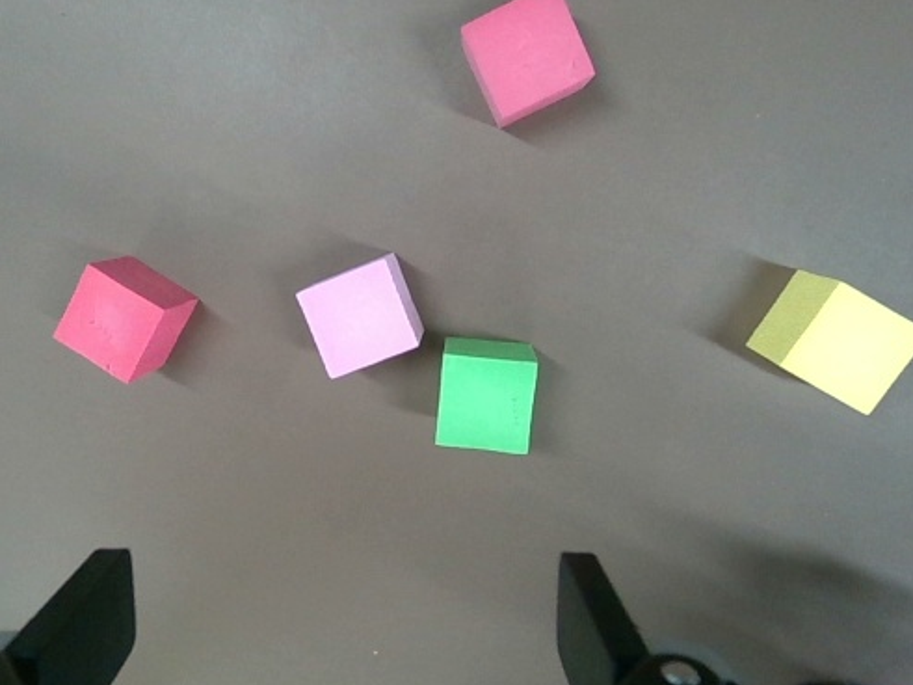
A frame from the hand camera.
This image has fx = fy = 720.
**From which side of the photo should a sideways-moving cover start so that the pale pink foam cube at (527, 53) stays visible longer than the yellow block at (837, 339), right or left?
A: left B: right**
B

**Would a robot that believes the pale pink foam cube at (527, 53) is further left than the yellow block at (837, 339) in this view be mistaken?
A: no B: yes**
A

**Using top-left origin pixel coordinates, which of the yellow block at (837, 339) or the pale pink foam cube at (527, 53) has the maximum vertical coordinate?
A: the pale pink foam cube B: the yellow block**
B

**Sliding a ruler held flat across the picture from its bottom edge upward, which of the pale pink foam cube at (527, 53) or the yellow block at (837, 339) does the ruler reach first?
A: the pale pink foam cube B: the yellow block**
B

